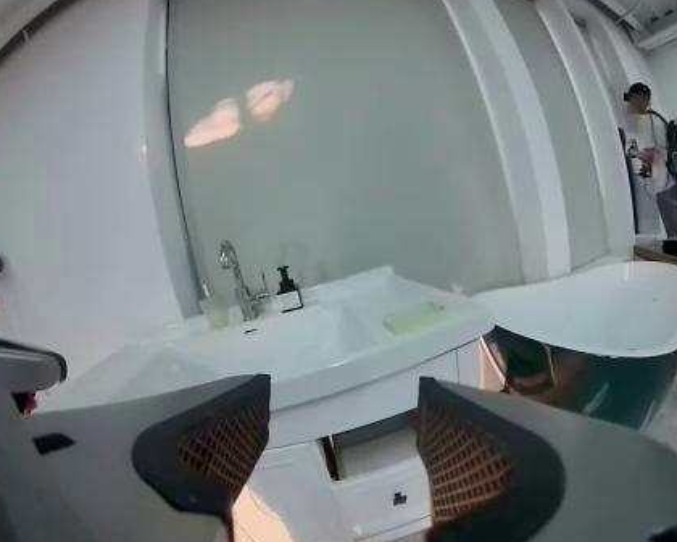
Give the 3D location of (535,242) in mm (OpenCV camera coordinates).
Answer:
(1018, -137, 1037)

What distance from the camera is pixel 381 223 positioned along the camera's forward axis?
1029 millimetres

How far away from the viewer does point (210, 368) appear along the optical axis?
0.691m

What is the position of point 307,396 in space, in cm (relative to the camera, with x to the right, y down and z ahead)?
(-5.1, 20.2, 36.8)

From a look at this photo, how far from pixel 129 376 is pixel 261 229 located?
68.7cm

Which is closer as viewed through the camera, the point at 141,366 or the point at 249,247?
the point at 141,366

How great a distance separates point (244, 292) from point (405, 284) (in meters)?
0.504

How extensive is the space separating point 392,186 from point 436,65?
2.522 feet

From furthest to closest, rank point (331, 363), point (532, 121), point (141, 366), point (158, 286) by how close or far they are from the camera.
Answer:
1. point (532, 121)
2. point (158, 286)
3. point (141, 366)
4. point (331, 363)

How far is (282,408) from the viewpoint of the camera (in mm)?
370

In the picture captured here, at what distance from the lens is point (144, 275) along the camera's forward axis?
0.743 meters

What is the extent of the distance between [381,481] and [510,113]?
5.165ft

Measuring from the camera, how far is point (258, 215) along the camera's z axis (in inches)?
37.70

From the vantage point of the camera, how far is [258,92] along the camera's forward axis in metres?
0.898

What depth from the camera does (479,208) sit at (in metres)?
1.093

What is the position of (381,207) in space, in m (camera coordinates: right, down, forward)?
(0.186, -0.277, 1.023)

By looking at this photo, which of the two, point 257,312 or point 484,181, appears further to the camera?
point 484,181

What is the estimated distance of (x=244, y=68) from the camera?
2.864 ft

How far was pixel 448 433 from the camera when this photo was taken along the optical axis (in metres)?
0.072

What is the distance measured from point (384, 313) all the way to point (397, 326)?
9.3cm

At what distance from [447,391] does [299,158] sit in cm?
103.7

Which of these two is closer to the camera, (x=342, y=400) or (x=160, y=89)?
(x=342, y=400)

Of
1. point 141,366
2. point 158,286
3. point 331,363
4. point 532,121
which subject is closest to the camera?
point 331,363
